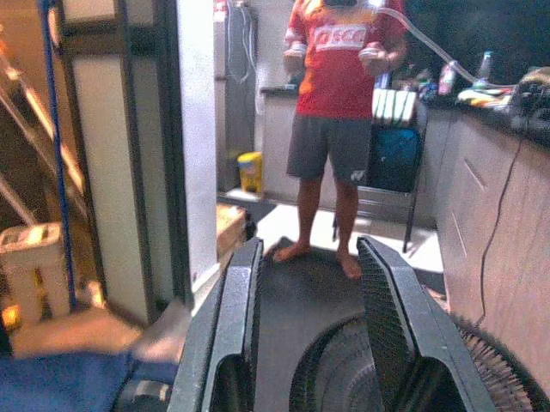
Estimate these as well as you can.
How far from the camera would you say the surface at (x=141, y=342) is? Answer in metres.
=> Depth: 1.058 m.
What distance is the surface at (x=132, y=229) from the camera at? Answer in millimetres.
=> Roughly 1043 mm.
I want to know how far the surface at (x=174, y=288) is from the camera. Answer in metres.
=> The depth is 1.172 m.
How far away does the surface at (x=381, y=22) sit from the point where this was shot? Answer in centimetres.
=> Around 122.1 cm.
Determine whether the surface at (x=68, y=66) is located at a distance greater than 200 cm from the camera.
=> No
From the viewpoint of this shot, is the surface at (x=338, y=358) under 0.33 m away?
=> No
